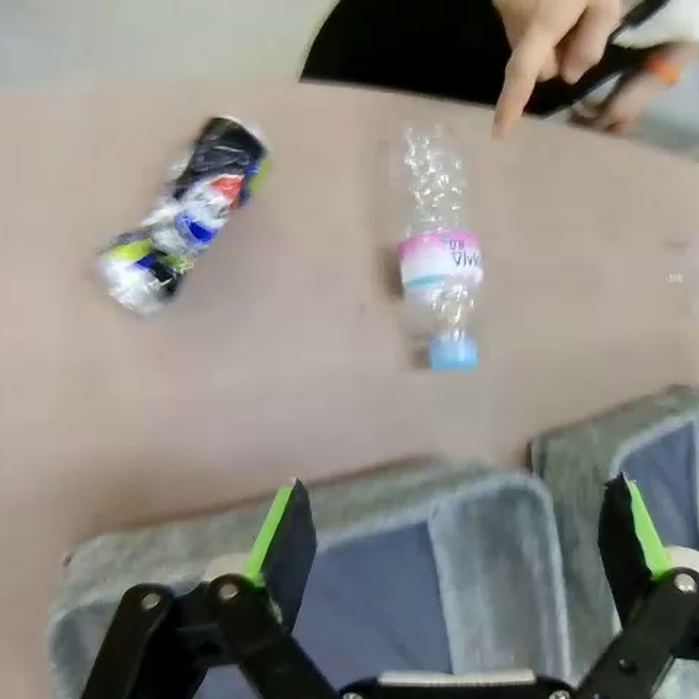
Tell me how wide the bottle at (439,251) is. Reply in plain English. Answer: About 0.05 m.
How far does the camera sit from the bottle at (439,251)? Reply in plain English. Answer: Depth: 0.33 m.
